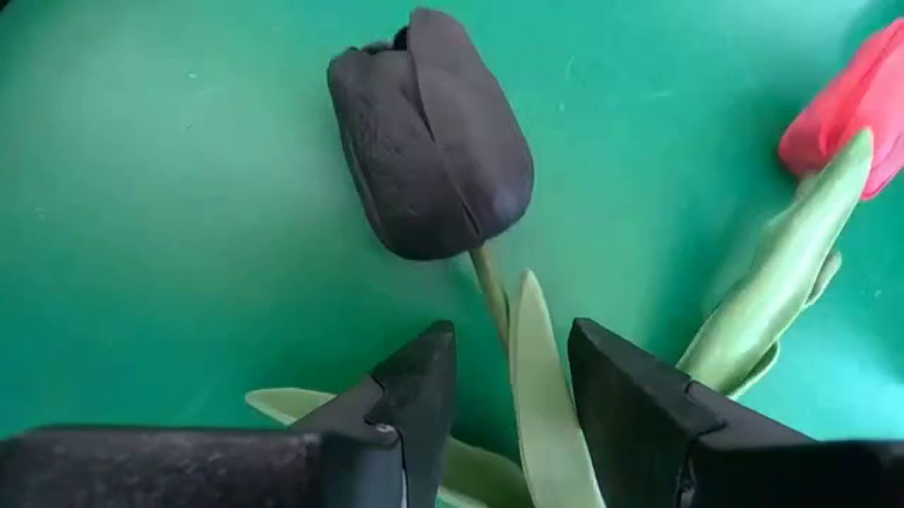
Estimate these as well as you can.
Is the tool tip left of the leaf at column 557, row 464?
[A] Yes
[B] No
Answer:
A
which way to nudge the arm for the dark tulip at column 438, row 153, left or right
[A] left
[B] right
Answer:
A
